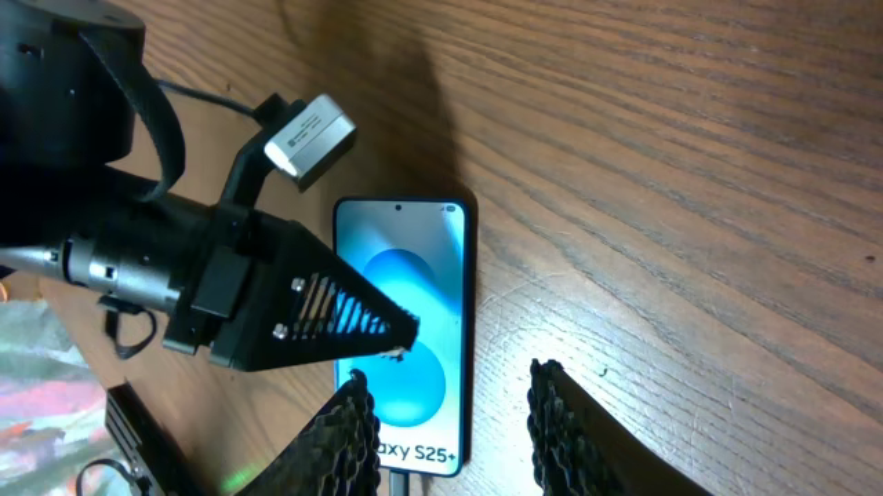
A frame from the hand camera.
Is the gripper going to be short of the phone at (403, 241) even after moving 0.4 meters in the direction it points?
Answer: no
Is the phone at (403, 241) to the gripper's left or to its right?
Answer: left
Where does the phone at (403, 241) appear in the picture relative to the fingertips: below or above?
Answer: above
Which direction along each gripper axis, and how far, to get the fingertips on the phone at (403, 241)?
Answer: left 0.020 meters, down 0.031 meters, forward 0.157 meters
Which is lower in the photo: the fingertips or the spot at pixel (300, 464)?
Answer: the spot at pixel (300, 464)
